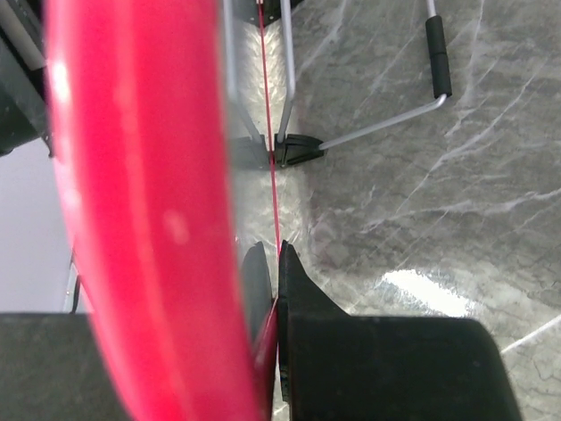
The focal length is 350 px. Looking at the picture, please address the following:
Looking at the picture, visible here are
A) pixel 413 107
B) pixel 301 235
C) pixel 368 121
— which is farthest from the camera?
pixel 301 235

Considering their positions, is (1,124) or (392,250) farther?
(392,250)

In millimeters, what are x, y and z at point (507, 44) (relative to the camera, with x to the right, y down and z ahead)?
(133, -98, 200)

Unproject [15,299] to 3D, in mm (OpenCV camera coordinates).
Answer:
(-541, 181, 718)

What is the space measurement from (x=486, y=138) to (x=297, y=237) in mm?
164

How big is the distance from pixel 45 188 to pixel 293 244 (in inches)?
22.63

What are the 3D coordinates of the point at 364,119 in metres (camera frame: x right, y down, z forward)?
(0.064, -0.070, 0.266)

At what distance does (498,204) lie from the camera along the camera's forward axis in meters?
0.201

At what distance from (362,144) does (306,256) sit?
104mm

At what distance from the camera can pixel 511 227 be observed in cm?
19.6

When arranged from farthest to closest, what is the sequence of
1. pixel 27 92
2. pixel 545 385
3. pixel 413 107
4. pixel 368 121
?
pixel 368 121 → pixel 413 107 → pixel 545 385 → pixel 27 92

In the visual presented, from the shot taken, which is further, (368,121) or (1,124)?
(368,121)

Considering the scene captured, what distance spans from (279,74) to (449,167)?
185 millimetres

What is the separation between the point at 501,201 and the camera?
0.655 ft

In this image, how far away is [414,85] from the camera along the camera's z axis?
23.8cm

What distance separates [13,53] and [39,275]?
28.35 inches

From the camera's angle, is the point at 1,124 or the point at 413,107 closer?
the point at 1,124

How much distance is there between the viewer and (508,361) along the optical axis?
0.195 metres

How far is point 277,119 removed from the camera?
1.076 feet

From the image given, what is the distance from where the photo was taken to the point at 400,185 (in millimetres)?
244

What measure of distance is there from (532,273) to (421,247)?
0.063 m

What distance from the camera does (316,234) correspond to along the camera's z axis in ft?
0.969

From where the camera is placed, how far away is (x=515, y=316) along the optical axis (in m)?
0.194
